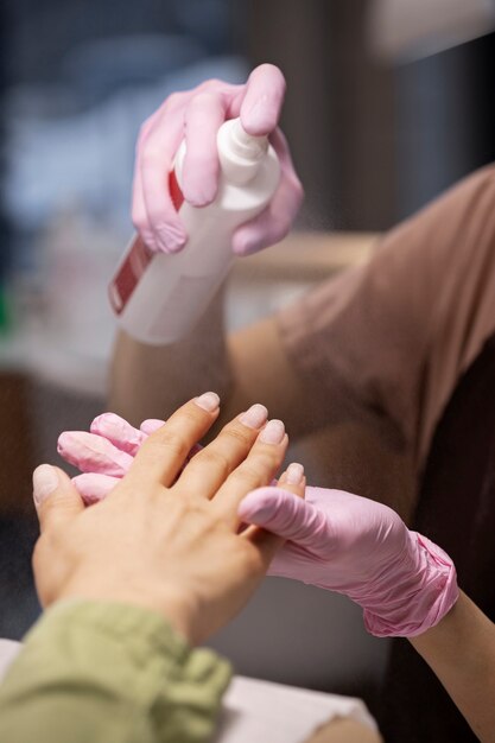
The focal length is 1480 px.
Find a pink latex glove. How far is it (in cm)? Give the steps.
Location: (309, 531)
Edge pixels: (63, 434), (455, 598)
Size in pixels = √((455 - 63)² + (598 - 434)²) = 425 px
Real size ≈ 22.6 cm
Distance = focal length · real size / size in pixels = 1480 · 22.6 / 425 = 78.7 cm
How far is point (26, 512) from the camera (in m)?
0.877
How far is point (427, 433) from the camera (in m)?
1.089
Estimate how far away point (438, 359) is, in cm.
111.9
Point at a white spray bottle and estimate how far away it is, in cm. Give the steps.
Location: (207, 249)
Edge pixels: (133, 335), (264, 138)
Size in pixels = √((264 - 133)² + (335 - 138)²) = 237 px
Real size ≈ 14.5 cm
Distance = focal length · real size / size in pixels = 1480 · 14.5 / 237 = 90.5 cm
